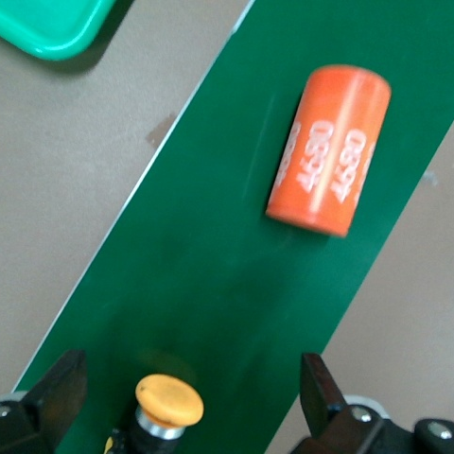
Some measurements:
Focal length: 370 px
If you wanted to hide one of these under the other, which would go underneath, the orange numbered cylinder located at (x=337, y=125) or the yellow-capped button located at (x=166, y=399)?
The yellow-capped button
With the camera held level facing north, which way from centre lies the orange numbered cylinder located at (x=337, y=125), east or west?
East
If every pixel's x were replaced by width minus x, which side would the green tray located at (x=51, y=28) land on, left or right?
Right
Which half of the picture would contain the orange numbered cylinder located at (x=337, y=125), left or right, after a flip that keeps the left and right edges where they are?
Right
If y increases upward from the bottom of the image, is the y of the yellow-capped button located at (x=166, y=399) minus the y of the orange numbered cylinder located at (x=337, y=125) negative or positive?
Negative
Would a positive result for the width of the orange numbered cylinder located at (x=337, y=125) minus the width of the yellow-capped button located at (x=166, y=399) indicate a calculation mistake?
No
